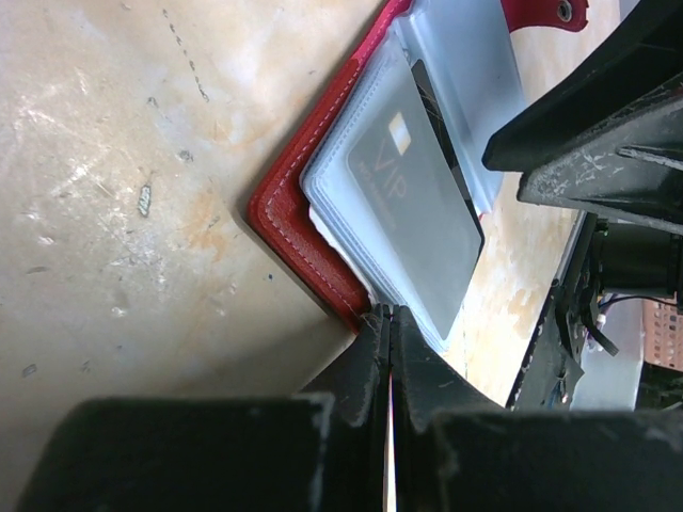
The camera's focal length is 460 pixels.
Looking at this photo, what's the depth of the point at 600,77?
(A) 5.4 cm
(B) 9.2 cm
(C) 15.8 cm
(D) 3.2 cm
C
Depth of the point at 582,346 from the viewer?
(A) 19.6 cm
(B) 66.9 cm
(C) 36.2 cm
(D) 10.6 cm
C
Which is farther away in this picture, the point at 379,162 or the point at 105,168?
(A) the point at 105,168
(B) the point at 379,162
B
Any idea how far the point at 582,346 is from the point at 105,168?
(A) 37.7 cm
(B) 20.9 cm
A
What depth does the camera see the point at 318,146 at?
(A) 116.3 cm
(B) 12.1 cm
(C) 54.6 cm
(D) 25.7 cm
B
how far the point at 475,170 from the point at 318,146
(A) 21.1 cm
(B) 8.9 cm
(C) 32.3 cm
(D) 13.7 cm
B
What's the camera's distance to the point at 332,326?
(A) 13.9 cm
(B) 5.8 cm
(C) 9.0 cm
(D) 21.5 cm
A
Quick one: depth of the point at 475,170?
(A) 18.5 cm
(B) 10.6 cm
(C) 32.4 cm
A
